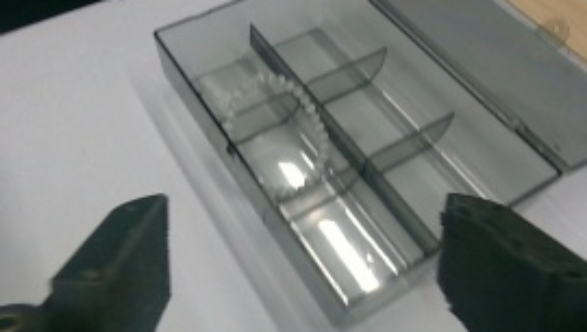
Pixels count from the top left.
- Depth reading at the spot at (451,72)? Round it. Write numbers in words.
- Twenty-six centimetres.
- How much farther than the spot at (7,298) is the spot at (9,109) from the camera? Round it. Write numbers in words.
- Six centimetres.
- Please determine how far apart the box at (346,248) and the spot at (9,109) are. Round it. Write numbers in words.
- Twenty-two centimetres.
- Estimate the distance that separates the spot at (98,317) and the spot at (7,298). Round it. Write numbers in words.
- Nineteen centimetres.
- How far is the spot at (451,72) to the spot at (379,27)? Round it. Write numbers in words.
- Six centimetres.
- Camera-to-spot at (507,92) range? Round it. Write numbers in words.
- Twenty-six centimetres.
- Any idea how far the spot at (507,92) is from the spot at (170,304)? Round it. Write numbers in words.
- Twenty-one centimetres.
